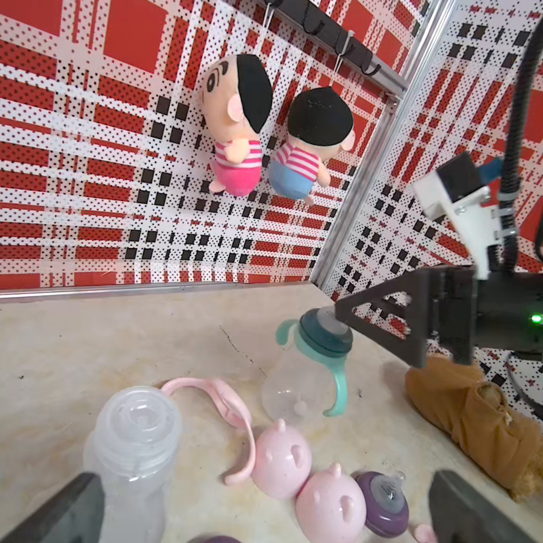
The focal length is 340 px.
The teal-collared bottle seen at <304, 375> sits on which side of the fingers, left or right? right
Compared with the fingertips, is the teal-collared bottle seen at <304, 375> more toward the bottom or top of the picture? top
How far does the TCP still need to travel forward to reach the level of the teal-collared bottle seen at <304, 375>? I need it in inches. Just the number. 10.6
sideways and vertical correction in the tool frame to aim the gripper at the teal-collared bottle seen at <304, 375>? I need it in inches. right 2.0 / down 7.2
